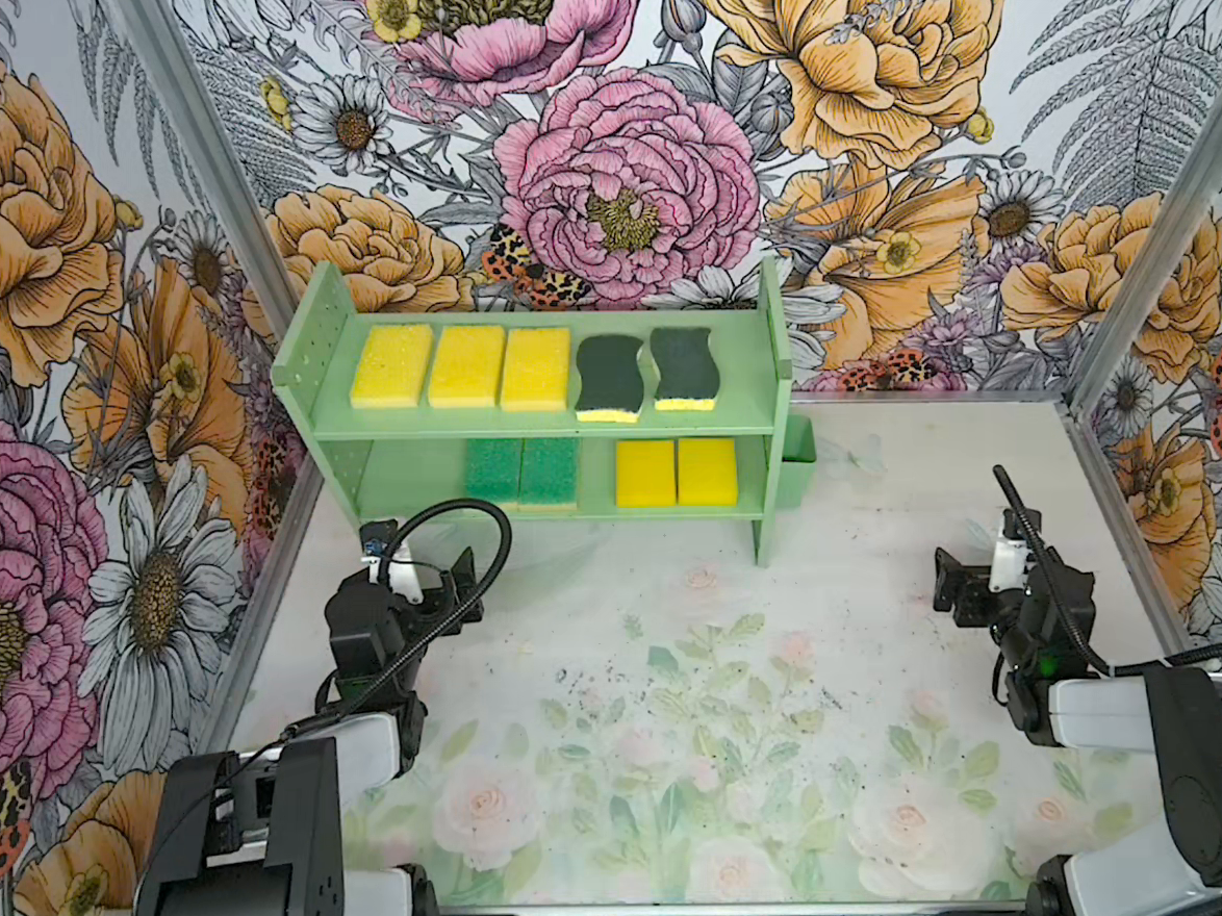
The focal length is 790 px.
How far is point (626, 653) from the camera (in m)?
0.968
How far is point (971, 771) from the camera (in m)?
0.874
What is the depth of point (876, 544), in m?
1.105
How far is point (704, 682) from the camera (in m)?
0.939
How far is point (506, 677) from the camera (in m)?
0.950
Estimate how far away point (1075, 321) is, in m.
1.193
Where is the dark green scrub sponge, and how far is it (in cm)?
(688, 382), 84.6 cm
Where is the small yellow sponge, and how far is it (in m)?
(644, 467), 0.960 m
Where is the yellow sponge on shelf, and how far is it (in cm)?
(707, 467), 96.2 cm
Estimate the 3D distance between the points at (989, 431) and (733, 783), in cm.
68.4
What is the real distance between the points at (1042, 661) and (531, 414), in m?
0.560
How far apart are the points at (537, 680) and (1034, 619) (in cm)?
55.1
